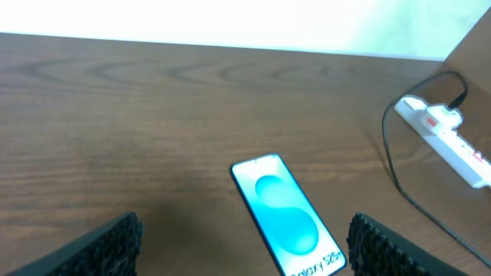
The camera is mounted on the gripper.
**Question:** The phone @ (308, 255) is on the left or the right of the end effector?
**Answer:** To grasp the phone @ (308, 255), the jaws have to slide right.

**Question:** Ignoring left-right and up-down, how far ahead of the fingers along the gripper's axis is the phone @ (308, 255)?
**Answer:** Counting only the direction the gripper points, the phone @ (308, 255) is ahead of the jaw tips by 0.109 m.

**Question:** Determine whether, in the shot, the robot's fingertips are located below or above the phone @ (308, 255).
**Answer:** In the shot, the robot's fingertips are above the phone @ (308, 255).

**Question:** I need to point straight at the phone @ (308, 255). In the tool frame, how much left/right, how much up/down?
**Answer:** To center the phone @ (308, 255) on the tool axis, the gripper moves 0.064 m right and 0.153 m down.

